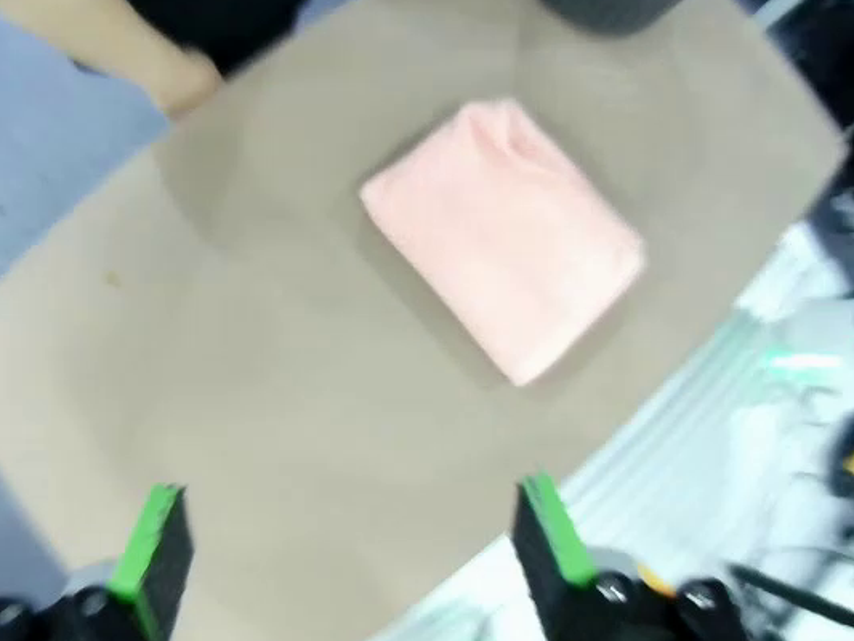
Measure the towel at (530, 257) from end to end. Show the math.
Actual span ≈ 25.4 cm
Opposite edges: (428, 138), (589, 326)
Span in the image = √((589 − 428)² + (326 − 138)²) = 248 px
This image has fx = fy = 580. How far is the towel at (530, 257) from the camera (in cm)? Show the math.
Distance = focal length × actual span ÷ span in the image = 580 × 25.4 ÷ 248 = 59.4 cm
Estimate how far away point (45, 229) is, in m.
1.50
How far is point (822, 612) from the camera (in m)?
0.53
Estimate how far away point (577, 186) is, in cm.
58.1
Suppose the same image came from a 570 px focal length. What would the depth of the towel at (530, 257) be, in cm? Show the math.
Distance = focal length × actual span ÷ span in the image = 570 × 25.4 ÷ 248 = 58.4 cm
